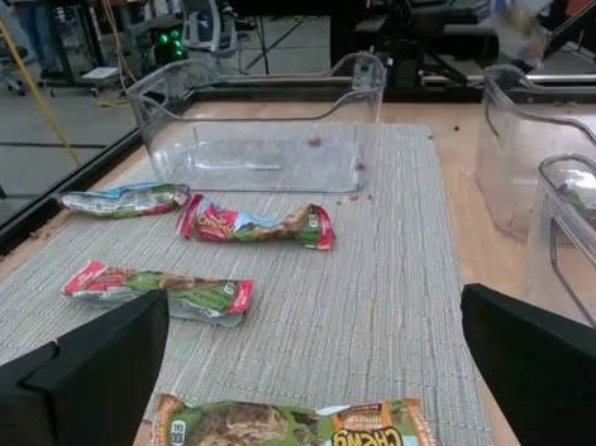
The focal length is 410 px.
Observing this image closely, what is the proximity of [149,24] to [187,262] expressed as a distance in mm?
4873

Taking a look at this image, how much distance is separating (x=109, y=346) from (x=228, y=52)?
3838 millimetres

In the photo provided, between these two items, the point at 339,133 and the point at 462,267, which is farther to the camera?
the point at 339,133

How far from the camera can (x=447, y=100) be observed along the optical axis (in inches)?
26.95

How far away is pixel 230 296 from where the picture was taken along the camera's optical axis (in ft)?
0.912

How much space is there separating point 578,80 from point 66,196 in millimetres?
782

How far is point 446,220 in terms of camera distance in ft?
1.262

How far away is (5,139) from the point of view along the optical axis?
10.627 ft

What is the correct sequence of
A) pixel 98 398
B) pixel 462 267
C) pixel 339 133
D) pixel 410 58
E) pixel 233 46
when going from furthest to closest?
1. pixel 233 46
2. pixel 410 58
3. pixel 339 133
4. pixel 462 267
5. pixel 98 398

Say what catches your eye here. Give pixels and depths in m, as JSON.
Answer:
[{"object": "tan bar", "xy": [284, 425], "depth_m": 0.197}]

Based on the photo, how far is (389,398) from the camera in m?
0.230

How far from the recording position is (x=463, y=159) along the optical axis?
49.5cm

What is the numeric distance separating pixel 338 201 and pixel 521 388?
33.6 cm

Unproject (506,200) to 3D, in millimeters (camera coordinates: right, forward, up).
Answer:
(177, 358, 19)

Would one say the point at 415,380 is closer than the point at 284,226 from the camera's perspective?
Yes

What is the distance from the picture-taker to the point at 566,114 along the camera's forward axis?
614 mm

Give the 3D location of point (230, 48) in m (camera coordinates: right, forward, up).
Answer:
(-0.587, 3.537, 1.515)

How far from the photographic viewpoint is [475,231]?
36.7 centimetres
